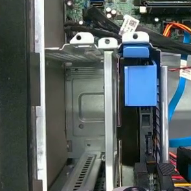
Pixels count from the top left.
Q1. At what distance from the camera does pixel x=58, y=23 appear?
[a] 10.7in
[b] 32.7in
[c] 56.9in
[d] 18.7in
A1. a

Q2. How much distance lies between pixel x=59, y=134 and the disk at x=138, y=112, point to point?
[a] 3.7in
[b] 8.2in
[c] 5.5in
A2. c

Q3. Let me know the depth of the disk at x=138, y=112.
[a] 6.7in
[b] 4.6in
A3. a

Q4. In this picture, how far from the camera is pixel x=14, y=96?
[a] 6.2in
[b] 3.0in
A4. a

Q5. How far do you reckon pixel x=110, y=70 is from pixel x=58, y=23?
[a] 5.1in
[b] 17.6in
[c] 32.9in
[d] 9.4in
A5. a

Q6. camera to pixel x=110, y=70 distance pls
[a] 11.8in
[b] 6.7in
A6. b

